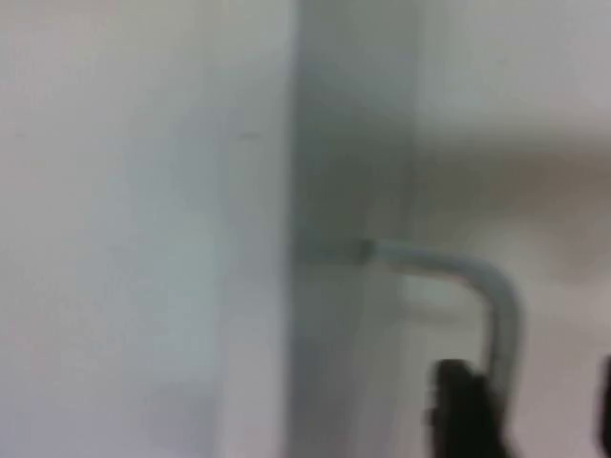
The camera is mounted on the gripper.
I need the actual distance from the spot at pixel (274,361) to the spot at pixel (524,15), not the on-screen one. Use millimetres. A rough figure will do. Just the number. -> 125
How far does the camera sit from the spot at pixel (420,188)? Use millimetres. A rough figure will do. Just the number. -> 163
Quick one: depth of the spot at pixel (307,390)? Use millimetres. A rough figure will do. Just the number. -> 191
